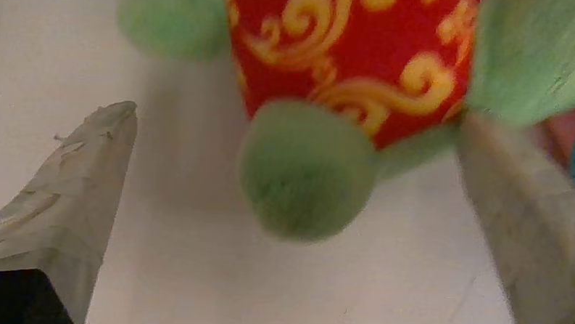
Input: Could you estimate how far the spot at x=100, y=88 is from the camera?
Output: 19.0 centimetres
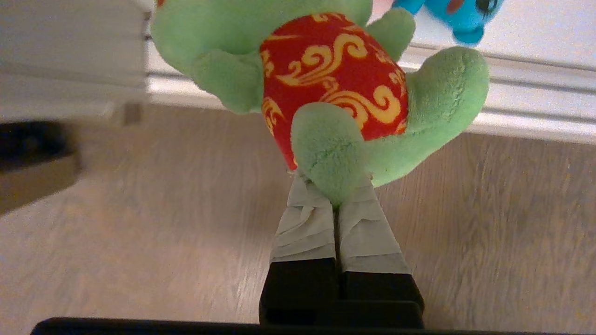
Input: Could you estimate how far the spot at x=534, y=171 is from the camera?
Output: 53.1 centimetres
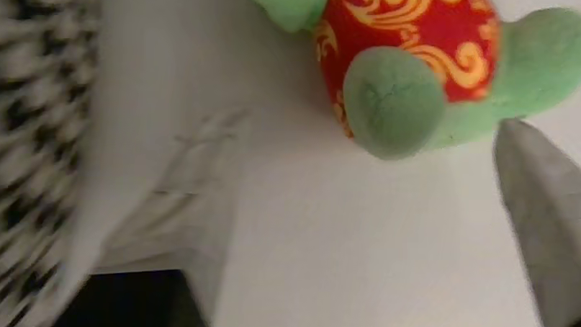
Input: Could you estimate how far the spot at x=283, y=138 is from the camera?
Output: 25.5 centimetres
